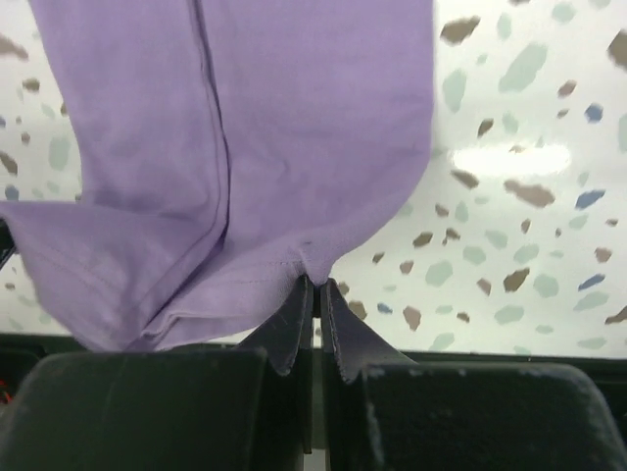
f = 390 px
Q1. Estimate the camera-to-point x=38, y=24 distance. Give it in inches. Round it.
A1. 9 inches.

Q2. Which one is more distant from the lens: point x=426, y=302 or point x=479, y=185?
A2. Point x=426, y=302.

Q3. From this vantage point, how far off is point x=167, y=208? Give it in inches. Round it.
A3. 10 inches.

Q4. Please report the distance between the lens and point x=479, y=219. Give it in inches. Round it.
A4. 10 inches.

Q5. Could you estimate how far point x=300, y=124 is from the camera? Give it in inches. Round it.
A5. 9 inches.

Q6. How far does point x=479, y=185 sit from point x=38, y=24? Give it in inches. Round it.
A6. 11 inches.

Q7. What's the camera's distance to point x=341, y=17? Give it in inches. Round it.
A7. 8 inches.

